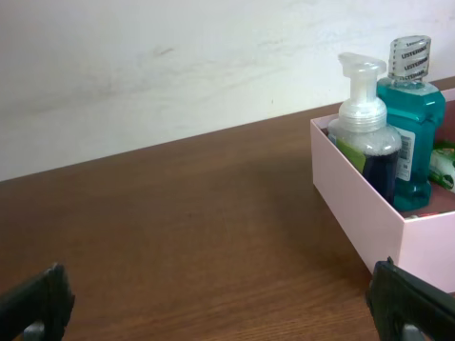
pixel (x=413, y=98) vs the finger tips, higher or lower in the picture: Higher
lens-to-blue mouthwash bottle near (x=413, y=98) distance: 0.28 m
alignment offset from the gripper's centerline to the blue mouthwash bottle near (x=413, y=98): Right 0.17 m, up 0.01 m
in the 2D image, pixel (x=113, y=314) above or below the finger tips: Below
